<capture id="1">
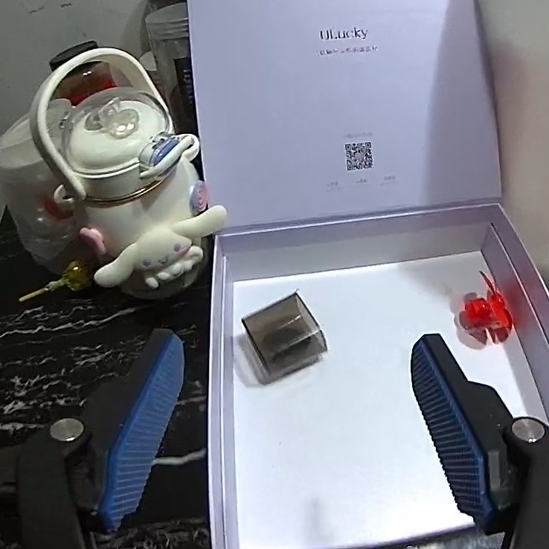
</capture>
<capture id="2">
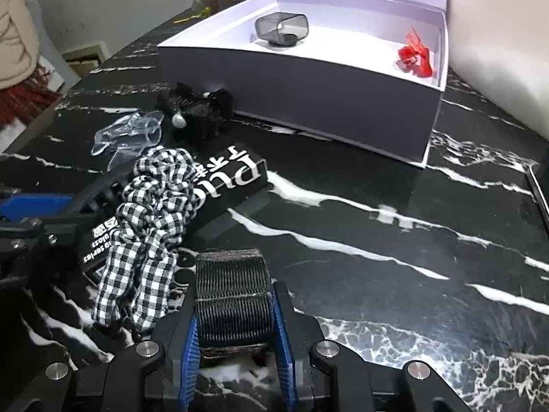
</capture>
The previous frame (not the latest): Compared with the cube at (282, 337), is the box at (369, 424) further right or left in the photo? right
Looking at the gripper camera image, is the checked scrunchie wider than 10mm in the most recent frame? yep
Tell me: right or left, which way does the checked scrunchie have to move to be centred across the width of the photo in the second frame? right
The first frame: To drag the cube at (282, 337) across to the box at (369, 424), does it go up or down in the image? down
